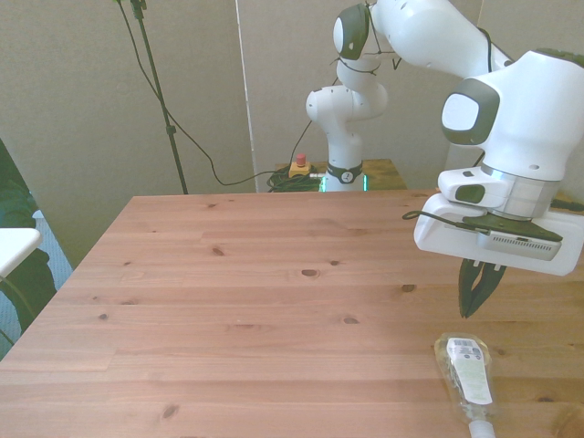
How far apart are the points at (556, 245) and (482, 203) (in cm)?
11.5
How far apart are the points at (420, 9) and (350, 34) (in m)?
0.175
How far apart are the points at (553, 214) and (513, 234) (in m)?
0.051
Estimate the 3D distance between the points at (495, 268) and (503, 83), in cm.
23.4
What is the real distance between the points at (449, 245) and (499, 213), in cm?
7.2
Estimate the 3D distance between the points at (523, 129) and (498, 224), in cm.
12.1
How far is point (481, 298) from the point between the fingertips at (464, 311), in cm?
3.6
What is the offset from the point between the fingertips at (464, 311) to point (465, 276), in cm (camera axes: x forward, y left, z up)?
-3.0, 1.3, 5.7
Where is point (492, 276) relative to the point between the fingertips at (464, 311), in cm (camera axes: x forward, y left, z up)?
-4.0, -1.8, 5.8
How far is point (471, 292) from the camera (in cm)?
50.4
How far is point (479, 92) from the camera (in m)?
0.443
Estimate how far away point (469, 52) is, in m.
0.589
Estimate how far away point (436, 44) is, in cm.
59.1
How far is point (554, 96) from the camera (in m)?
0.374
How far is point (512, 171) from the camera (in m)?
0.426
